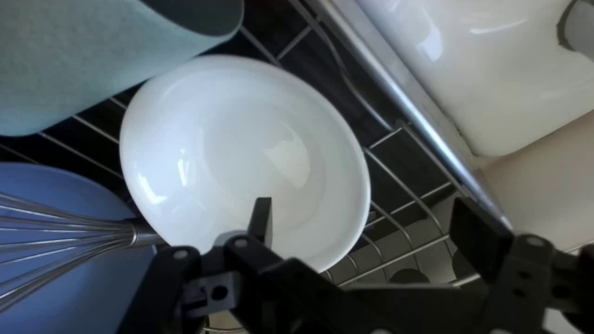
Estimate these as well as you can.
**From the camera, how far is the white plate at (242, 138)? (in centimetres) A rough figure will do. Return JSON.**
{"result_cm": 21}

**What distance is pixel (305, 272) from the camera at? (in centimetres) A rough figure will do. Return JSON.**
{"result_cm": 9}

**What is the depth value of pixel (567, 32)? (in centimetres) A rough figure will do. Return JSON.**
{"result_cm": 23}

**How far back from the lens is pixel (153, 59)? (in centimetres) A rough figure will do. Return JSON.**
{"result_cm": 13}

